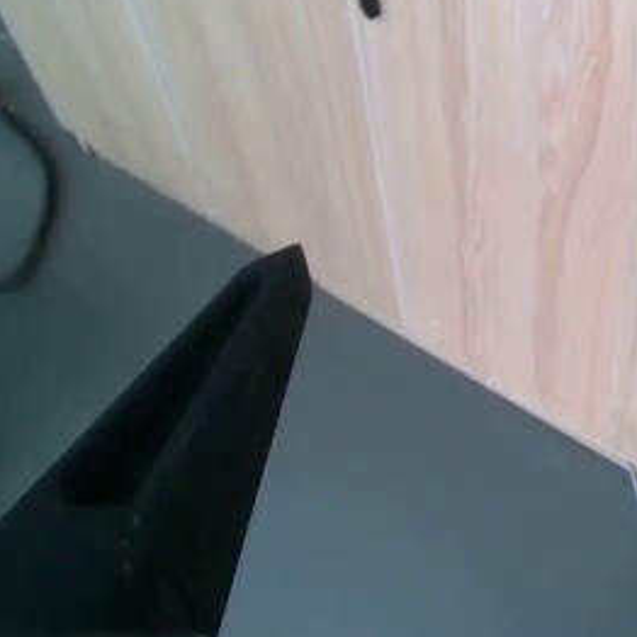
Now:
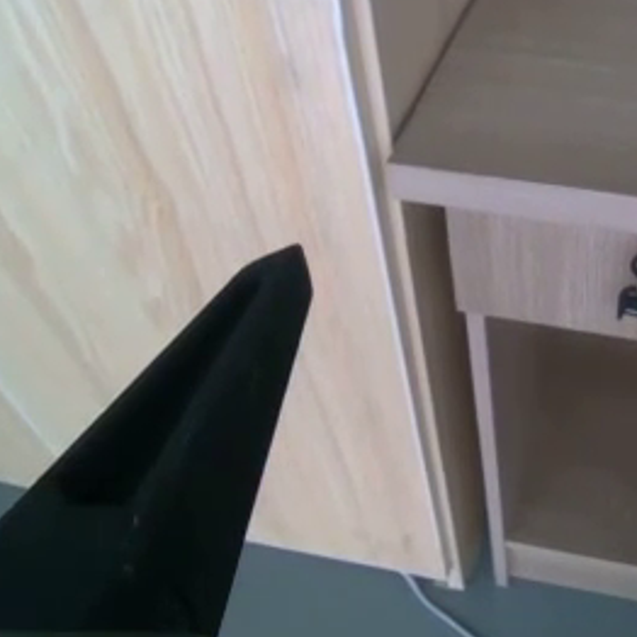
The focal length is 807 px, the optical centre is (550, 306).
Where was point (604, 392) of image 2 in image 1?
out of view
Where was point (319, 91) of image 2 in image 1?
out of view
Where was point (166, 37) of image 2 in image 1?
out of view
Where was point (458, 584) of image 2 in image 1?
out of view
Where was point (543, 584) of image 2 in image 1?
out of view
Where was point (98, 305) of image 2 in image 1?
[500, 142]
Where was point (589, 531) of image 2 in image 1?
out of view
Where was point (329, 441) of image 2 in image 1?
[634, 315]
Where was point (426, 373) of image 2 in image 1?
out of view
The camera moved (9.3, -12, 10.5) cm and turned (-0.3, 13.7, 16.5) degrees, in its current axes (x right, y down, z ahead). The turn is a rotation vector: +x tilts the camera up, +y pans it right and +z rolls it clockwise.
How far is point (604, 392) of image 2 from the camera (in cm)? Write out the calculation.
Match in image 1: out of view, so can't triangulate
Estimated depth ≈ 109.8 cm
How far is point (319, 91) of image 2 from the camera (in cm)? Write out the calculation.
Match in image 1: out of view, so can't triangulate
Estimated depth ≈ 46.3 cm
